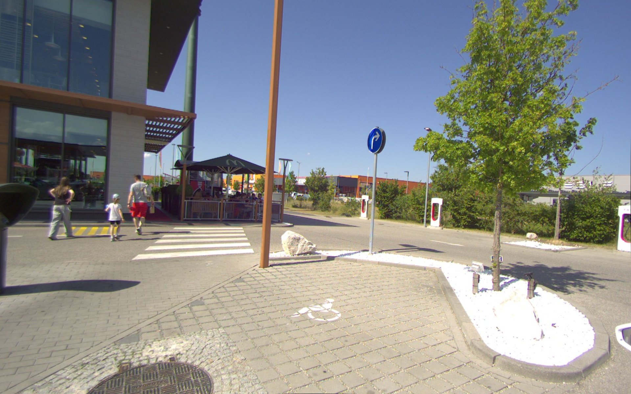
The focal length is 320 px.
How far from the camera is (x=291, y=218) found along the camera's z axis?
1862cm

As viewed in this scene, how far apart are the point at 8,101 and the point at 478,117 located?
1383cm

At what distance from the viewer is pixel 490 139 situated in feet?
16.3

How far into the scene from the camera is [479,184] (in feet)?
17.4

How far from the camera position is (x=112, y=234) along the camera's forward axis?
8.27m

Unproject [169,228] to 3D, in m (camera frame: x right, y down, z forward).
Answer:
(-5.12, 0.95, 11.19)

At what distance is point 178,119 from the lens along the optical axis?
12.8 meters

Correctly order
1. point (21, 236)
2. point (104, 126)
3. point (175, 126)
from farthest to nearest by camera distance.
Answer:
point (175, 126) → point (104, 126) → point (21, 236)

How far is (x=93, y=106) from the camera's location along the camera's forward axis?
1152 centimetres

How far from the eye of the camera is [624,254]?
454 inches

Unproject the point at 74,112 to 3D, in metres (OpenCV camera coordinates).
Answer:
(-8.64, -2.98, 11.50)

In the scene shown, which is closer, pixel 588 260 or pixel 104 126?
pixel 588 260

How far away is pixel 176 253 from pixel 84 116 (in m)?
8.40

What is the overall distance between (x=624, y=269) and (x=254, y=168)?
14.7m

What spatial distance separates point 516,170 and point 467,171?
701 millimetres

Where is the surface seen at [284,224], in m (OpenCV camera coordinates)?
(-1.50, 1.08, 14.49)

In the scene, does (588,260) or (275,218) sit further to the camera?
(275,218)

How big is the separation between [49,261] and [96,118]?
331 inches

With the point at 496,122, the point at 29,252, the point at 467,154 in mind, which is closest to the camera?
the point at 496,122

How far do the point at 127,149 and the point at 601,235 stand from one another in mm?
21600

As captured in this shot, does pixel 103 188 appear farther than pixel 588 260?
Yes

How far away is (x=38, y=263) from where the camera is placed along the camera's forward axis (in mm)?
5436

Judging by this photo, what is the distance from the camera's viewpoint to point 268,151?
20.4 feet
